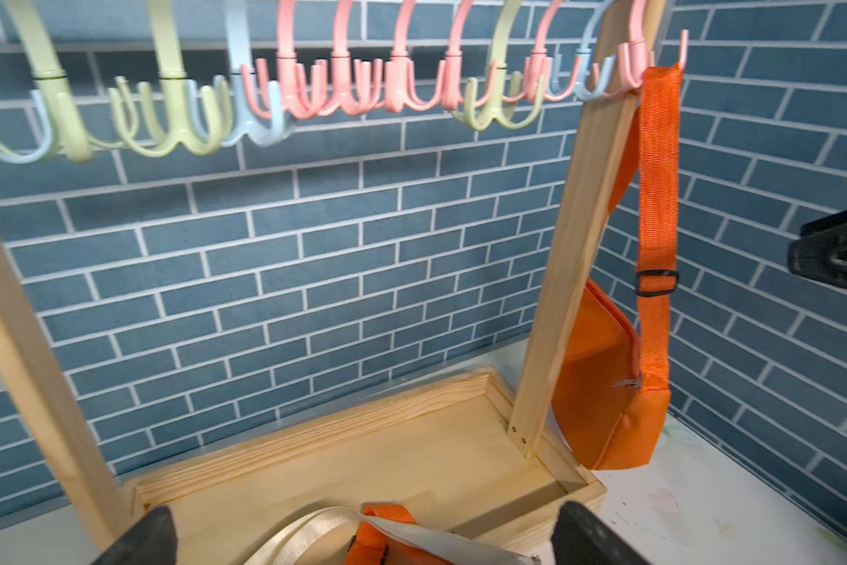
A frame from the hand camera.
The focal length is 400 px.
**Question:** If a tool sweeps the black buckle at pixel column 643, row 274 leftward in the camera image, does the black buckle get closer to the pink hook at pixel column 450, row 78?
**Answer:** yes

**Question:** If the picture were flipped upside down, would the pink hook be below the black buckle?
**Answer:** yes

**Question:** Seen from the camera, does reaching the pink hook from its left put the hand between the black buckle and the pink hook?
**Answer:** no

